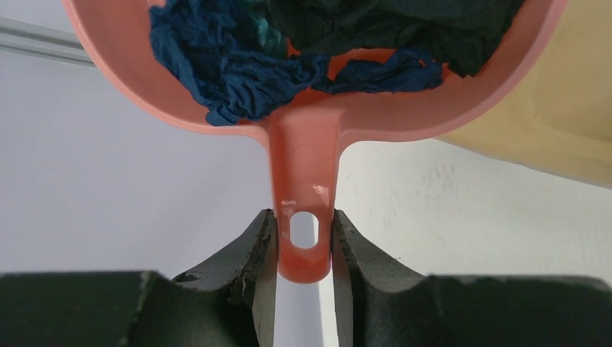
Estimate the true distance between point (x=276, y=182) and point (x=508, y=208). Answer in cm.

32.7

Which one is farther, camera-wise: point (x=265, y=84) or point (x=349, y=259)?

point (x=265, y=84)

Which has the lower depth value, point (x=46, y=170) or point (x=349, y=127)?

point (x=349, y=127)

